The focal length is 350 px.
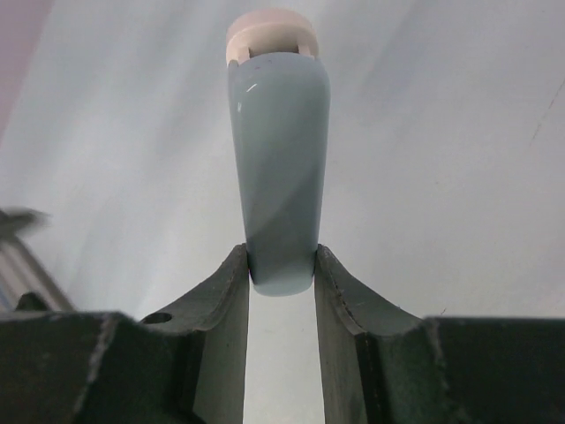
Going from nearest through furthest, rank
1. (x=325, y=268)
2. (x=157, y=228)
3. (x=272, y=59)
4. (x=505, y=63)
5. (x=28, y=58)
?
(x=272, y=59) < (x=325, y=268) < (x=505, y=63) < (x=157, y=228) < (x=28, y=58)

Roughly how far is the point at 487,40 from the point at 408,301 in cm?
16.4

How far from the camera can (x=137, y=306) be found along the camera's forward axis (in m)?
0.323

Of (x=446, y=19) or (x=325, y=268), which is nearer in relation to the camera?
(x=325, y=268)

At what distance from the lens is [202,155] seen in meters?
0.289

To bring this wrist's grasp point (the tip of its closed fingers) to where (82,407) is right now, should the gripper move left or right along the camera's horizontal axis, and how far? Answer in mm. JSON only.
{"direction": "left", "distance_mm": 16}

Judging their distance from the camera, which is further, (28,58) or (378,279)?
(28,58)

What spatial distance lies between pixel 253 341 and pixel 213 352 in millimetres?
222

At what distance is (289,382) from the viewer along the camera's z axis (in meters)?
0.255

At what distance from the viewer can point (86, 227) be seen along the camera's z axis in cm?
35.5

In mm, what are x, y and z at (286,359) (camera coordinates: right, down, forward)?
(0, 115, 256)

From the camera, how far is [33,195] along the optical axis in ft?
1.296

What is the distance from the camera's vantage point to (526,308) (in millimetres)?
192

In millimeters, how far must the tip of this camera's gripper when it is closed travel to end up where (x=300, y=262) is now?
18

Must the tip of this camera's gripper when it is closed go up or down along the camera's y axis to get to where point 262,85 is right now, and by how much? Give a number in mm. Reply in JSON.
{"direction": "up", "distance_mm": 48}

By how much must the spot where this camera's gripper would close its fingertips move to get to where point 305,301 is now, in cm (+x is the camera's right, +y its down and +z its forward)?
(1.5, 5.2, 10.0)

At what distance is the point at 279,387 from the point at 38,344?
0.852 ft

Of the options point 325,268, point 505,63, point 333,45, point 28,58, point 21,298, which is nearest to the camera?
point 325,268

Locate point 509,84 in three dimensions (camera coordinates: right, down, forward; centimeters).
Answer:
(12.8, -6.9, 19.6)

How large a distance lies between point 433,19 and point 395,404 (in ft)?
0.765

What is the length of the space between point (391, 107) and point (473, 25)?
0.064 metres

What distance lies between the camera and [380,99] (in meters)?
0.227

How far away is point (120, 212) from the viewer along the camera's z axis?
0.332 m

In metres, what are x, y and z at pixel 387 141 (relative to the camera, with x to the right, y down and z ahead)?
(0.066, -0.042, 0.225)

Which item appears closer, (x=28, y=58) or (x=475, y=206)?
(x=475, y=206)

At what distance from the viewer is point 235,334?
0.270 feet

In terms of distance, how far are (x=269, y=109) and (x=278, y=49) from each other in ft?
0.076
